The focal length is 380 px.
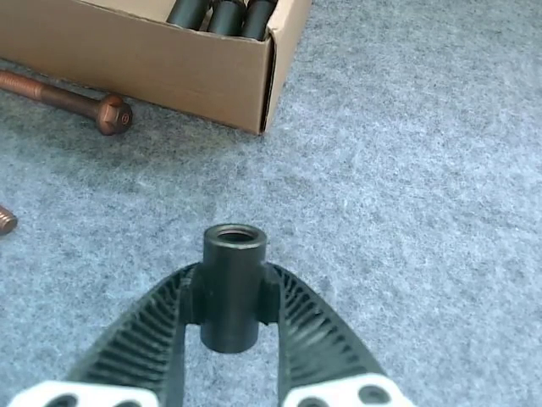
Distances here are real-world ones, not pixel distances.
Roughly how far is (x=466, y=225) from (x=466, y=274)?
0.086 ft

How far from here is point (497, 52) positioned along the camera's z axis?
251 millimetres

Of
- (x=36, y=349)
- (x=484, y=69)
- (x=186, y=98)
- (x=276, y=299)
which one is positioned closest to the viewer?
(x=276, y=299)

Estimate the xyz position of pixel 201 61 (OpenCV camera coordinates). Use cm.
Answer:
(-3.2, -6.0, 16.2)

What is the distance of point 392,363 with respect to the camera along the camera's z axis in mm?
163

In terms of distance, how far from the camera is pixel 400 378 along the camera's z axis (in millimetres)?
161

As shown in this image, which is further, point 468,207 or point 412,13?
point 412,13

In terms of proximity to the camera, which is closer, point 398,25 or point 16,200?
point 16,200

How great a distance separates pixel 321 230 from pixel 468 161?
0.095m

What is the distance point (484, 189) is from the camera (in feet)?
0.673

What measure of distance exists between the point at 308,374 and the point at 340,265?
0.101 m

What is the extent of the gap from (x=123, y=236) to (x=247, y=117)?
8.3 cm

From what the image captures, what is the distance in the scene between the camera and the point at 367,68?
0.768 feet

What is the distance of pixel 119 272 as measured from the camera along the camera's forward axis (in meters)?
0.168

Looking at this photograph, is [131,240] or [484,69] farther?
[484,69]

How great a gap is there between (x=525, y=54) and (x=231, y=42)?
0.213 m

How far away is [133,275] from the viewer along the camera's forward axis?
0.168 m

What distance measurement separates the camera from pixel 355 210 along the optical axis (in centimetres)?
19.2

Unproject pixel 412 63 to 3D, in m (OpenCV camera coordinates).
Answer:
(0.085, -0.087, 0.240)

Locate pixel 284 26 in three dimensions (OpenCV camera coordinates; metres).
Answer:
(0.003, -0.071, 0.154)

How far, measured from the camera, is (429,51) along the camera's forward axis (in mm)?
246

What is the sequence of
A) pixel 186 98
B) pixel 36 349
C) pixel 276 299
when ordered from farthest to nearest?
1. pixel 186 98
2. pixel 36 349
3. pixel 276 299

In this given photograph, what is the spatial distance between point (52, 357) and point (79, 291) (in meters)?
0.027
